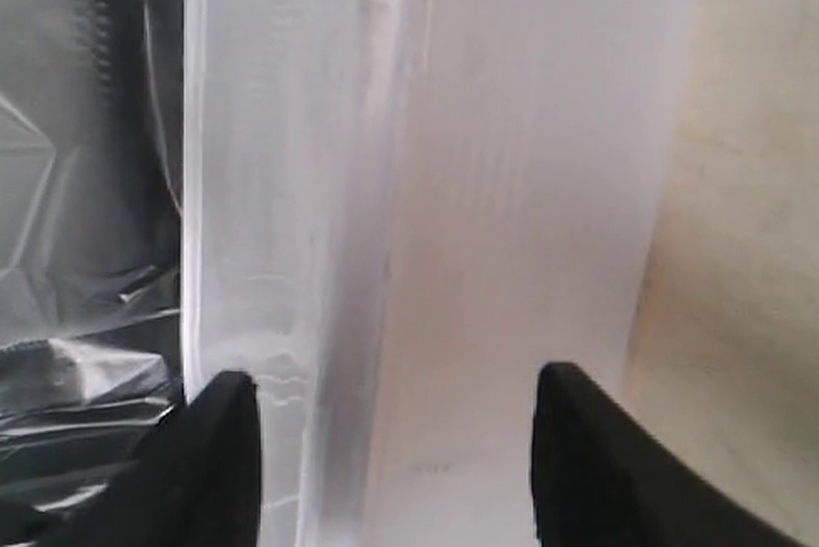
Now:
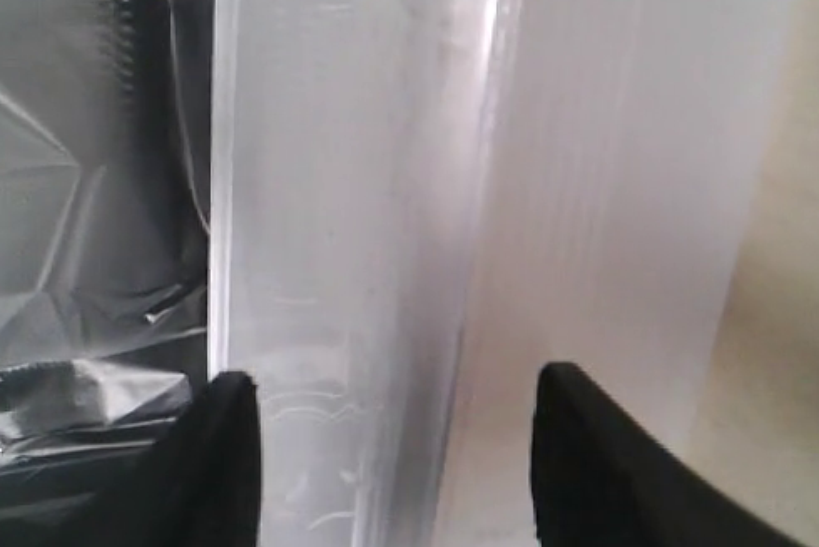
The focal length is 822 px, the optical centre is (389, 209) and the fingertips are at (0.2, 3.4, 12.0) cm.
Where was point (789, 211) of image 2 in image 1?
[702, 162]
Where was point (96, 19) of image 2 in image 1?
[73, 10]
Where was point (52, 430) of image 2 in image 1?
[30, 410]
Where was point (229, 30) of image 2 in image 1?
[197, 17]
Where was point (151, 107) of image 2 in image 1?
[126, 96]
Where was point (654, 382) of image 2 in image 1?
[579, 346]
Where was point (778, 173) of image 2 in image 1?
[691, 124]
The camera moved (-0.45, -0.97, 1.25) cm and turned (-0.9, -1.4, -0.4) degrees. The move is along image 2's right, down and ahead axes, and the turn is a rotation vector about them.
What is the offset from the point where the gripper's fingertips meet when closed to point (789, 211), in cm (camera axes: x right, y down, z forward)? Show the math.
Same point in image 1: (702, 162)
Lens distortion: small
Corrected for the turn = (702, 162) rotated by (0.9, 1.4, 0.4) degrees = (726, 151)
Parallax in x = 726 - 789 = -63 px
Pixels from centre = 726 - 389 = 337 px
Depth = (focal length * move right - pixels from centre * move ahead) / parallax = (822 * (-0.45) - 337 * 1.25) / (-63) = (-369.9 - 421.25) / (-63) = -791.15 / (-63) = 12.6 cm
Right of the camera = (x - centre x) * depth / focal length = (789 - 389) * 12.6 / 822 = 6.1 cm
Down from the camera = (y - centre y) * depth / focal length = (211 - 209) * 12.6 / 822 = 0.0 cm
From the fingertips = (right, down, depth) - fingertips = (6.1, 0.0, 12.6) - (0.2, 3.4, 12.0) = (5.9, -3.4, 0.6) cm
Between the fingers? no
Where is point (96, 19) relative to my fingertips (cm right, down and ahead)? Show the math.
Same point in image 1: (73, 10)
Lens distortion: small
Corrected for the turn = (73, 10) rotated by (0.9, 1.4, 0.4) degrees = (96, -4)
Parallax in y = -4 - 19 = -23 px
Pixels from centre = -4 - 209 = -213 px
Depth = (focal length * move down - pixels from centre * move ahead) / parallax = (822 * (-0.97) - (-213) * 1.25) / (-23) = (-797.34 - (-266.25)) / (-23) = -531.09 / (-23) = 23.1 cm
Right of the camera = (x - centre x) * depth / focal length = (96 - 389) * 23.1 / 822 = -8.2 cm
Down from the camera = (y - centre y) * depth / focal length = (19 - 209) * 23.1 / 822 = -5.3 cm
From the fingertips = (right, down, depth) - fingertips = (-8.2, -5.3, 23.1) - (0.2, 3.4, 12.0) = (-8.4, -8.7, 11.1) cm
Between the fingers? no
